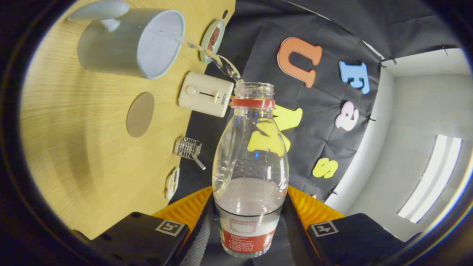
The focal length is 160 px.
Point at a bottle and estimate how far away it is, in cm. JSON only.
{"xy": [249, 167], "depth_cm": 10.0}
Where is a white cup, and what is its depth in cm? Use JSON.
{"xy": [132, 51], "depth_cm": 7.6}
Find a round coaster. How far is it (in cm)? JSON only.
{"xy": [142, 106], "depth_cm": 26.7}
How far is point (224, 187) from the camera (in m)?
0.102
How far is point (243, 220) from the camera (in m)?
0.097
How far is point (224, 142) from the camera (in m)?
0.109
